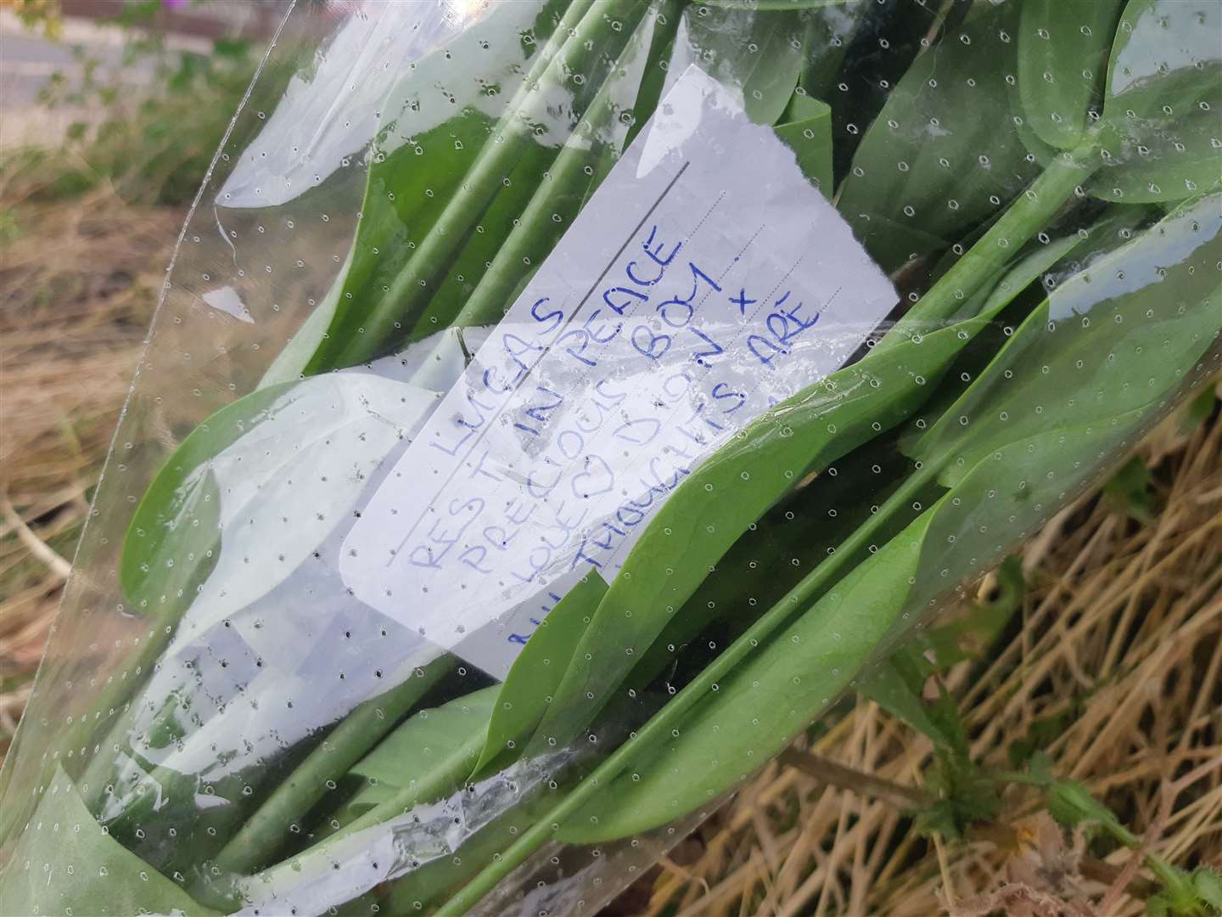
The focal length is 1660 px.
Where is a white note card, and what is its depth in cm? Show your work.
Location: (613, 375)
Opposite edges: (403, 620), (799, 170)
Size in the image = √((799 - 403)² + (620 - 170)²) = 599 px
True size ≈ 12.6 cm
Distance from the camera = focal length × true size / size in the image = 1660 × 12.6 / 599 = 34.9 cm
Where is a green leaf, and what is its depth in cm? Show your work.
Location: (849, 631)
Opposite edges: (574, 841), (1151, 411)
Size in the image = √((1151 - 574)² + (841 - 411)²) = 720 px
True size ≈ 15.1 cm
Distance from the camera = focal length × true size / size in the image = 1660 × 15.1 / 720 = 34.8 cm
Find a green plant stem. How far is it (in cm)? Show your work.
Location: (324, 769)
Opposite edges: (221, 867), (449, 657)
Size in the image = √((449 - 221)² + (867 - 657)²) = 310 px
True size ≈ 6.9 cm
Distance from the camera = focal length × true size / size in the image = 1660 × 6.9 / 310 = 36.9 cm
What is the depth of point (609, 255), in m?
0.348
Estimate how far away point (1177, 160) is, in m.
0.343
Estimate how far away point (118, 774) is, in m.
0.379
